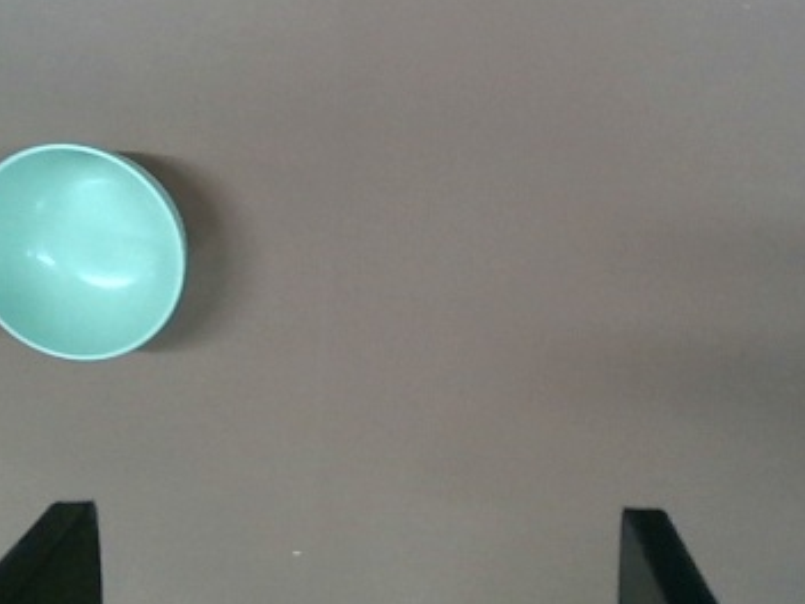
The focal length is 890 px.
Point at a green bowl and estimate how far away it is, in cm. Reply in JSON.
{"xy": [72, 234], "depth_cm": 58.5}
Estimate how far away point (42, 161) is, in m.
0.550
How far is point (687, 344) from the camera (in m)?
0.583
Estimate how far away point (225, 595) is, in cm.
64.1
